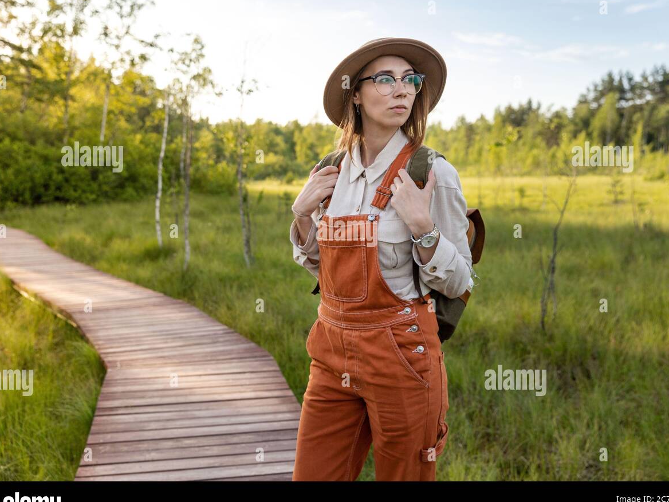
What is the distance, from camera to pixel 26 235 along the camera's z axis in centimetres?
1291

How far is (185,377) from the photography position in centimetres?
424

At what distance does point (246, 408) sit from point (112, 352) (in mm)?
1769

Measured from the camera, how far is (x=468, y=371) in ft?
14.2

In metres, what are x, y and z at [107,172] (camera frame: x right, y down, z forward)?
(-8.00, -2.78, 19.72)

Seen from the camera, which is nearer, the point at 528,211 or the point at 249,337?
the point at 249,337

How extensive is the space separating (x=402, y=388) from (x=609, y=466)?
2319 mm

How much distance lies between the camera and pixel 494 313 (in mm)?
5551

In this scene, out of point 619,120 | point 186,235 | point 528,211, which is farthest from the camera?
point 619,120

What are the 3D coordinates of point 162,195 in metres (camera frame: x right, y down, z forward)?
(-5.79, -1.88, 18.74)

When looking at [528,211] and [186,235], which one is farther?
[528,211]

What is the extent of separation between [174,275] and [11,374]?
3587mm

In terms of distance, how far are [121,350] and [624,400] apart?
409cm

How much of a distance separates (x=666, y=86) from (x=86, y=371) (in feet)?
202

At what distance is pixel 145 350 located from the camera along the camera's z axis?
487 cm

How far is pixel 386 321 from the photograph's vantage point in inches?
65.1

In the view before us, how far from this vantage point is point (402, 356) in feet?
5.34

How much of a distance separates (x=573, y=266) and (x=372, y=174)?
6.97 metres

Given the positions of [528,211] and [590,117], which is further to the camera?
[590,117]

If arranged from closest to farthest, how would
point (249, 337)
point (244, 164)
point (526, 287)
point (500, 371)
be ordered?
point (500, 371) < point (249, 337) < point (526, 287) < point (244, 164)

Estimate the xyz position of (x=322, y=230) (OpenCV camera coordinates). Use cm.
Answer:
(-4, -7, 175)

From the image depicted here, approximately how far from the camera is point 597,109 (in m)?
59.8

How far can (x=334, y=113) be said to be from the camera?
1979 mm
